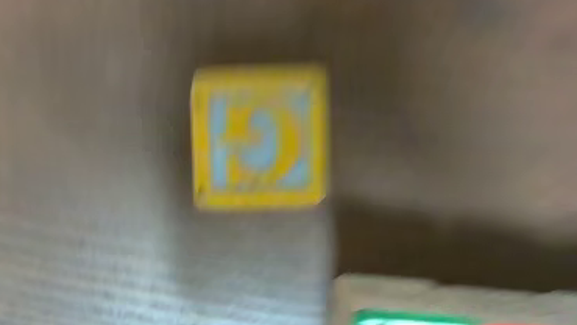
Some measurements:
(1) The point at (x=359, y=244) to the point at (x=320, y=69), how far in cm? Leave out the unit.
Solution: 5.2
(2) Determine the distance from the point at (x=351, y=277) to the point at (x=0, y=266). [cm] Leave out the unit.
Solution: 10.6
(3) Give me the depth of the point at (x=320, y=69). [cm] Leave out the unit.
Solution: 14.9
(4) I need to know if the point at (x=359, y=244) is closer than 30 cm to the camera. True or false?
Solution: true
(5) Estimate the real-world distance between the point at (x=44, y=282) and the point at (x=512, y=132). [cm] Leave out the unit.
Solution: 14.5
(6) Say the depth of the point at (x=512, y=132). [cm] Leave out the unit.
Solution: 15.3
